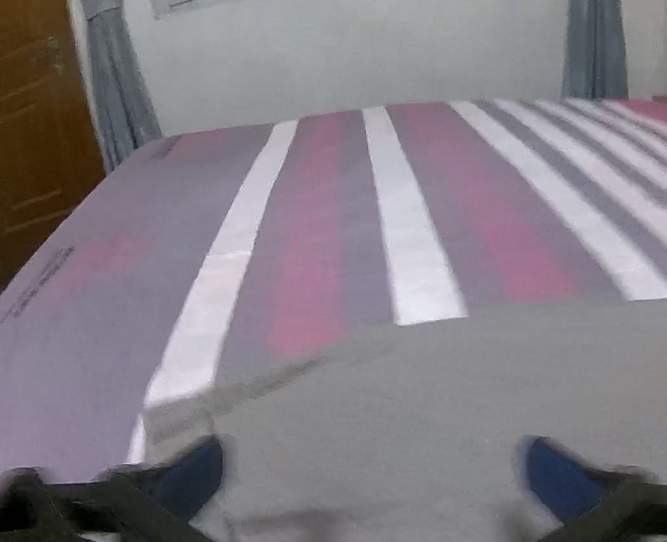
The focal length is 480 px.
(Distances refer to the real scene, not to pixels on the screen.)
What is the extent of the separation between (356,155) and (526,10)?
1327 mm

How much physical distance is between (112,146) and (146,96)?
0.212m

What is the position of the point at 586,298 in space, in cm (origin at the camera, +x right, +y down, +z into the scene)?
(18.9, 1.7, 32.6)

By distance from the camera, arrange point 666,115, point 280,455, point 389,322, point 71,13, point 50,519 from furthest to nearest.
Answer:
point 71,13
point 666,115
point 389,322
point 280,455
point 50,519

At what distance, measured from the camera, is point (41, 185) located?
1724 millimetres

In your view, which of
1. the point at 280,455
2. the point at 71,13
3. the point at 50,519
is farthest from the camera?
the point at 71,13

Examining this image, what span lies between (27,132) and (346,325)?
1.898 metres

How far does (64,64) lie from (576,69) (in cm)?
193.4

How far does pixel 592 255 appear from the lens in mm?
376

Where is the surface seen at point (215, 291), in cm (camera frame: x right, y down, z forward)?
(-10.4, 1.6, 41.5)

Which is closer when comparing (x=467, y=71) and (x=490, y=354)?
(x=490, y=354)

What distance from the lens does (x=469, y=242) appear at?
0.421 metres

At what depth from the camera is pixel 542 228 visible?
0.427 m

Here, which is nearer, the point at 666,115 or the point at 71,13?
the point at 666,115

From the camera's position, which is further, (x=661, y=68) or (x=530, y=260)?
(x=661, y=68)

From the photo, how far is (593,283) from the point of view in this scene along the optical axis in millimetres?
341

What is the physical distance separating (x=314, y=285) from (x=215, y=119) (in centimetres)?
148.2

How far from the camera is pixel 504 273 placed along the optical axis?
37.1cm

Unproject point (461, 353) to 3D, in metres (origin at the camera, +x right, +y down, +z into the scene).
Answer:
(0.082, 0.052, 0.299)

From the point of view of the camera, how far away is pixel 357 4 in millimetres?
1515

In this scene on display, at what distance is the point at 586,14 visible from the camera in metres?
1.445

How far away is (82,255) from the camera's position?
54.6 cm

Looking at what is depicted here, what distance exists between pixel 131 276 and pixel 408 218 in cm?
29.0
